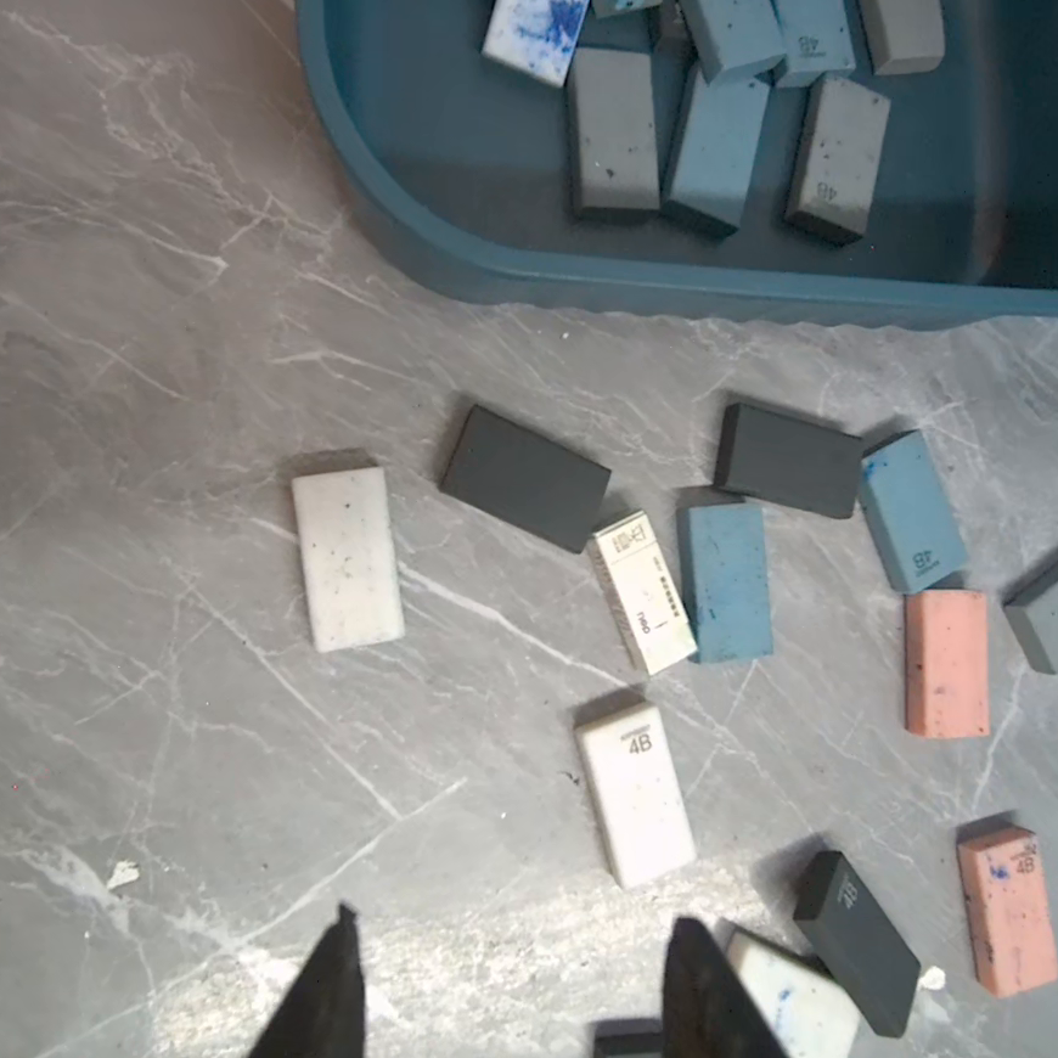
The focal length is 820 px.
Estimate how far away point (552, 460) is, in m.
0.234
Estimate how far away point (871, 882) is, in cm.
26.2
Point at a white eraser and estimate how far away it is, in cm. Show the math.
Location: (339, 502)
Edge pixels: (303, 565), (393, 553)
Size in pixels = sqrt((393 - 303)**2 + (565 - 553)**2) = 91 px
True size ~ 2.3 cm
Distance from the camera = focal length * true size / size in pixels = 820 * 2.3 / 91 = 20.7 cm
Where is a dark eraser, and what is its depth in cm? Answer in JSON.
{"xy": [857, 944], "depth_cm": 24.3}
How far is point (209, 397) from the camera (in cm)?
22.2
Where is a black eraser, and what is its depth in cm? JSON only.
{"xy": [793, 462], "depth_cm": 25.2}
